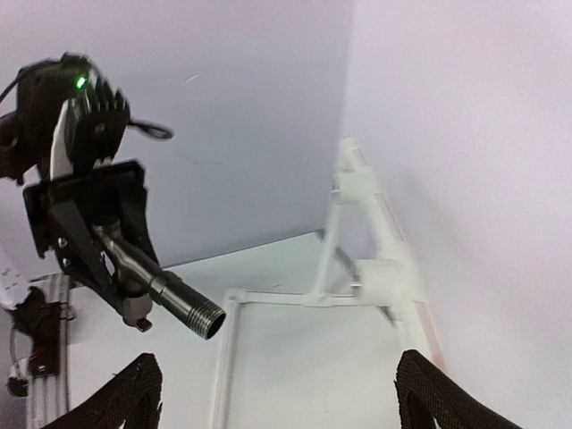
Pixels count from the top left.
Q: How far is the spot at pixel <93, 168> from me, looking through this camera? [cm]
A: About 18.7 centimeters.
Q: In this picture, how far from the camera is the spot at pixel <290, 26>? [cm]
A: It's about 58.2 centimeters away.
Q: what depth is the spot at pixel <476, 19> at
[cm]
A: Depth: 36.0 centimeters.
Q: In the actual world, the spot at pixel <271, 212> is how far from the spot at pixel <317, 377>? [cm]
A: About 45.4 centimeters.
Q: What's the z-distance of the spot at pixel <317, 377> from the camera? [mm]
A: Roughly 535 millimeters.
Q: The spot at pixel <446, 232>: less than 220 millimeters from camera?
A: Nope
